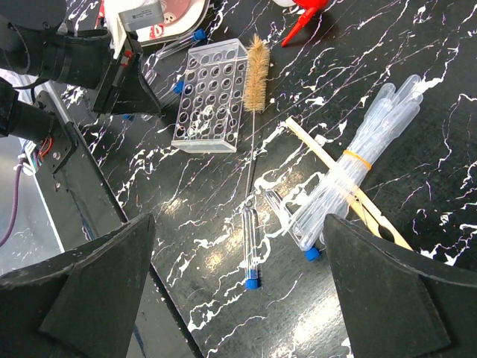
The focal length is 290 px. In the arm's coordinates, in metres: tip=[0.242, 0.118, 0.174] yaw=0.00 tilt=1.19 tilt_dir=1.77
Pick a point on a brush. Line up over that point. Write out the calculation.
Brush: at (258, 52)
Going straight down, the gripper lands at: (302, 238)
Gap right in the picture ≈ -0.042 m
Gap up in the picture ≈ 0.221 m
Picture right, in the arm's axes = (cos(yaw), sin(yaw)) = (cos(0.00), sin(0.00)) = (1.000, 0.000)
Picture up, in the arm's axes = (-sin(yaw), cos(yaw)) = (0.000, 1.000)
Move = gap right × picture right + gap up × picture up = -0.042 × (1.000, 0.000) + 0.221 × (0.000, 1.000) = (-0.042, 0.221) m
Target = tip + move = (0.242, 0.118) + (-0.042, 0.221) = (0.200, 0.339) m
Length of the move = √((-0.042)² + 0.221²) = 0.225 m
Lined up before moving (within 0.02 m)? 0.225 ≥ 0.02, so no
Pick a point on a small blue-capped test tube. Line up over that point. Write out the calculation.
Small blue-capped test tube: at (192, 39)
Going straight down, the gripper lands at: (302, 238)
Gap right in the picture ≈ -0.150 m
Gap up in the picture ≈ 0.294 m
Picture right, in the arm's axes = (cos(yaw), sin(yaw)) = (cos(0.00), sin(0.00)) = (1.000, 0.000)
Picture up, in the arm's axes = (-sin(yaw), cos(yaw)) = (0.000, 1.000)
Move = gap right × picture right + gap up × picture up = -0.150 × (1.000, 0.000) + 0.294 × (0.000, 1.000) = (-0.150, 0.294) m
Target = tip + move = (0.242, 0.118) + (-0.150, 0.294) = (0.092, 0.412) m
Length of the move = √((-0.150)² + 0.294²) = 0.330 m
Lined up before moving (within 0.02 m)? 0.330 ≥ 0.02, so no
